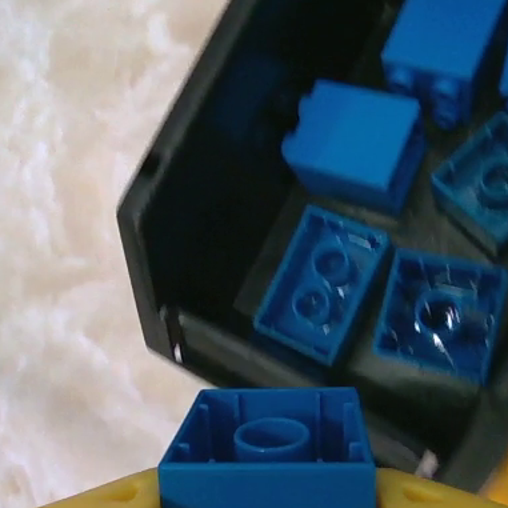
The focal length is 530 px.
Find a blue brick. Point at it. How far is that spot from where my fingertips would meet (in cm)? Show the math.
Where the fingertips would meet: at (273, 494), depth ≈ 9.3 cm
Blue brick: at (267, 471), depth ≈ 7.5 cm
Forward = object depth - fingertip depth = 7.5 - 9.3 = -1.8 cm
Right of the fingertips ≈ -0.1 cm
Down from the fingertips ≈ -1.0 cm
Straight-line distance = √(forward² + right² + down²) = √((-1.8)² + (-0.1)² + (-1.0)²) = 2.1 cm
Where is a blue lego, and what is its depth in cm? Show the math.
Pixel: (448, 23)
Opposite edges: (395, 21), (486, 54)
Apparent span = √((486 - 395)² + (54 - 21)²) = 97 px
Real span ≈ 3.3 cm
Depth = focal length × real span / apparent span = 530 × 3.3 / 97 = 18.0 cm
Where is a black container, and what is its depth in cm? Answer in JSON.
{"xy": [211, 207], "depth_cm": 17.6}
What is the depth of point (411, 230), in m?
0.199
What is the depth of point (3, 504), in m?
0.242
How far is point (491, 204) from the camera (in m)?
0.174
